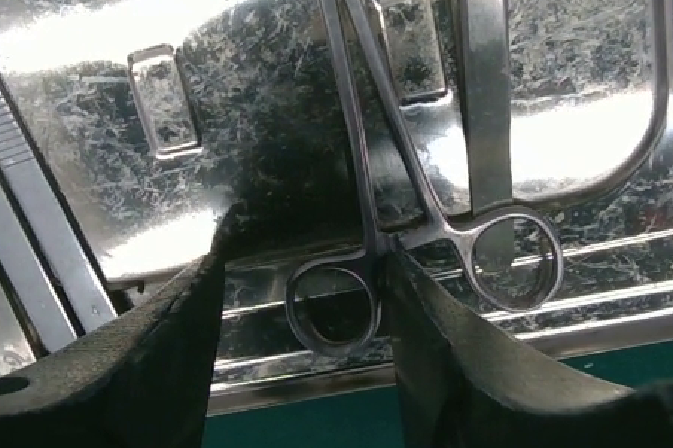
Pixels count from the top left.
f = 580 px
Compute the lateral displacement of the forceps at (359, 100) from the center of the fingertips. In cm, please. right 1.3 centimetres
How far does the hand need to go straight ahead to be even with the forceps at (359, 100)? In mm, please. 22 millimetres
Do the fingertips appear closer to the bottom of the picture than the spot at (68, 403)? no
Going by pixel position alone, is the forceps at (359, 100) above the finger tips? yes
